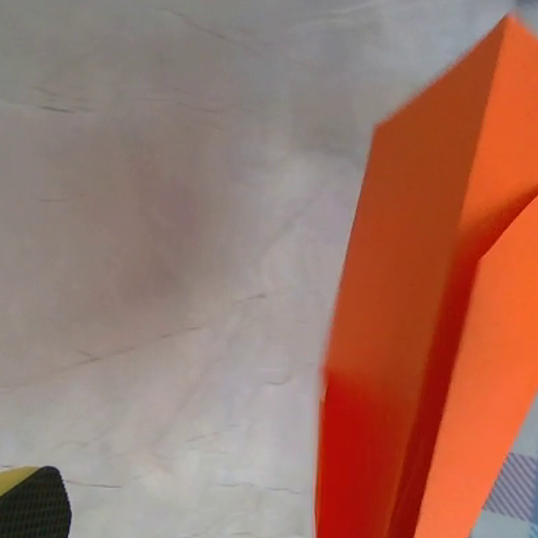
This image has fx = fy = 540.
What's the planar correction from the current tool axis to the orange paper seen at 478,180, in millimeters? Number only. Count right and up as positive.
36, 41
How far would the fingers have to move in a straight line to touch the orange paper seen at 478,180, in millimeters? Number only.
78
